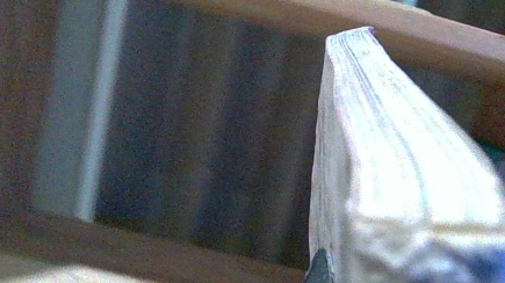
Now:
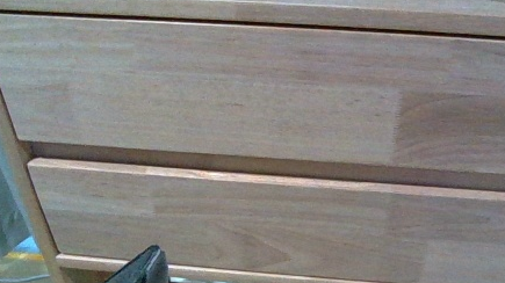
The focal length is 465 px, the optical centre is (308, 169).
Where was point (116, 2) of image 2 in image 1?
out of view
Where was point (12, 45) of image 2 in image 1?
out of view
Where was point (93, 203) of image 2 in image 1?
out of view
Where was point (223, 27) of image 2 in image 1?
out of view
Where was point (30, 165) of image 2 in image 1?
out of view
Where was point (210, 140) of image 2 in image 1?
out of view
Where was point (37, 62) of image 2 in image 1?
out of view
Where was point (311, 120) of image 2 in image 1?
out of view
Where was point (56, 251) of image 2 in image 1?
out of view
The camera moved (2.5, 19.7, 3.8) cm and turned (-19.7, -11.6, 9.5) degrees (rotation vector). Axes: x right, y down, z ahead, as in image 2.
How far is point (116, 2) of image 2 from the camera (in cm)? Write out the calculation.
Match in image 1: out of view, so can't triangulate
Estimated depth ~ 40.0 cm
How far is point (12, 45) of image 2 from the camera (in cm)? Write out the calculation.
Match in image 1: out of view, so can't triangulate
Estimated depth ~ 43.1 cm
